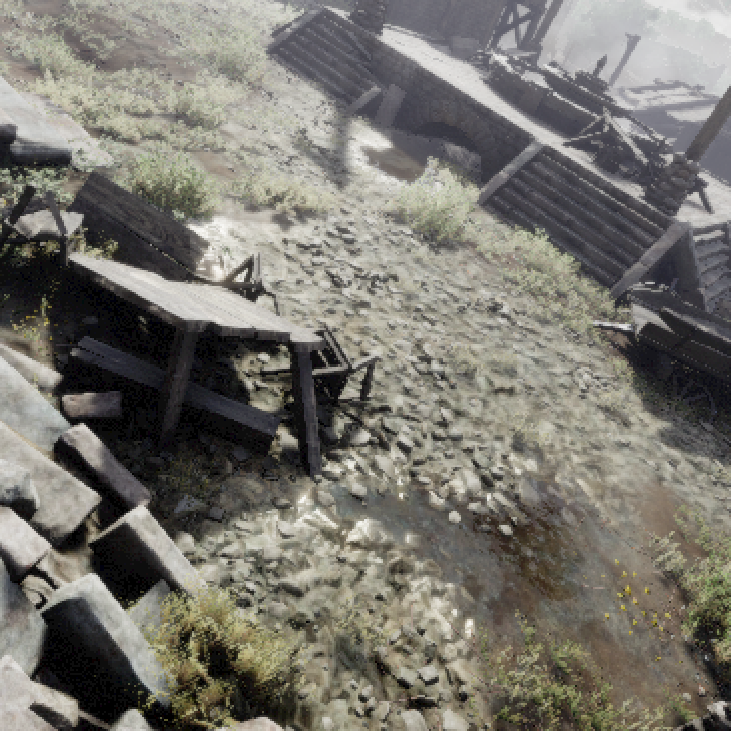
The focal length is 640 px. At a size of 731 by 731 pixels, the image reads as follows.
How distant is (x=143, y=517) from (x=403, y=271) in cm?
625

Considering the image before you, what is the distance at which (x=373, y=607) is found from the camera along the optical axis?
5.17 metres

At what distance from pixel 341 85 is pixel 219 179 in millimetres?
8042

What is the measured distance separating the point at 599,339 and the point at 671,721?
646cm

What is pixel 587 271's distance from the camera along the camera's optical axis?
12986mm

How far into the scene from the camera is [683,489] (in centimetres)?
819

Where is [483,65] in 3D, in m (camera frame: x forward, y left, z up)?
(20.62, -4.06, 10.32)

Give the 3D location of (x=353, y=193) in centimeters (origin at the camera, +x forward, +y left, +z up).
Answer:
(1156, 21, 323)

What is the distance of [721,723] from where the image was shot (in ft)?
16.3

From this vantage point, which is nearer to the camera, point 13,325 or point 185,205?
point 13,325

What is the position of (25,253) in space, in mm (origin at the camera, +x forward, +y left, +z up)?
(6572, 3445, 1180)

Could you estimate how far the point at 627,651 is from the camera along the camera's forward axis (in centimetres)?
584

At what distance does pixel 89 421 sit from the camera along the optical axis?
5246 mm

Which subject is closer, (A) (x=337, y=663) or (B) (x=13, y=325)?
(A) (x=337, y=663)

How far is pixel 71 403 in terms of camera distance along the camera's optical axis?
17.1 ft

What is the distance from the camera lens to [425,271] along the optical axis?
33.4 feet

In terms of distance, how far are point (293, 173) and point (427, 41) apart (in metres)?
12.9

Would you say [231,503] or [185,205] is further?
[185,205]

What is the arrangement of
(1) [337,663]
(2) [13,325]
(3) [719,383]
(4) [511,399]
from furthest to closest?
(3) [719,383]
(4) [511,399]
(2) [13,325]
(1) [337,663]

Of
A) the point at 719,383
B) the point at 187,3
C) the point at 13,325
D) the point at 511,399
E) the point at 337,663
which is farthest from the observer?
the point at 187,3

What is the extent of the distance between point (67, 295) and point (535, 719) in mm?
5559

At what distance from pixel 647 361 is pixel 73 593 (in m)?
9.66

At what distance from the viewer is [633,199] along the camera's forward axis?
13185 mm
